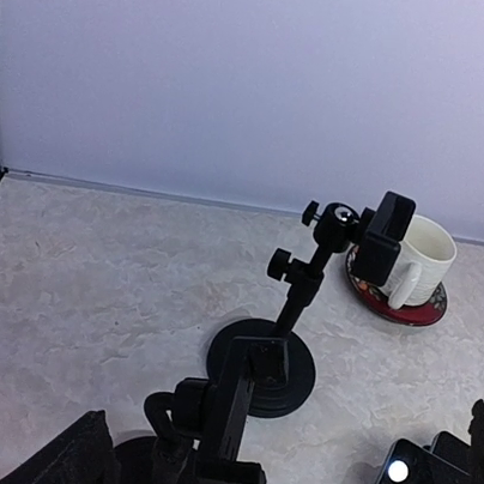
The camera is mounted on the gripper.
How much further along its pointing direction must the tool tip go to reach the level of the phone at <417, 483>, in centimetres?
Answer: 12.1
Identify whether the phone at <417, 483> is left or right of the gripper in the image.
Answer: right
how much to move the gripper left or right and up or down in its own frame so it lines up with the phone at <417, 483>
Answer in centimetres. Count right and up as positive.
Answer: (11.6, -25.6)
